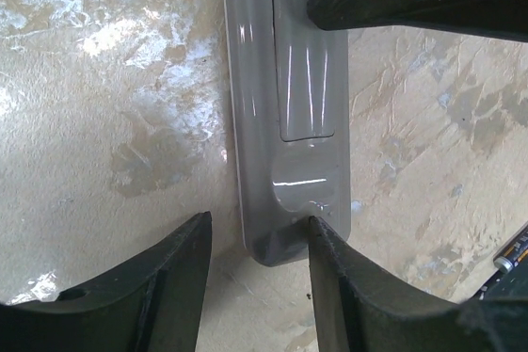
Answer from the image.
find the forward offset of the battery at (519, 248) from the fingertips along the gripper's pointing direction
Roughly 3.1 cm.
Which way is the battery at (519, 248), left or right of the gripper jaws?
Right.
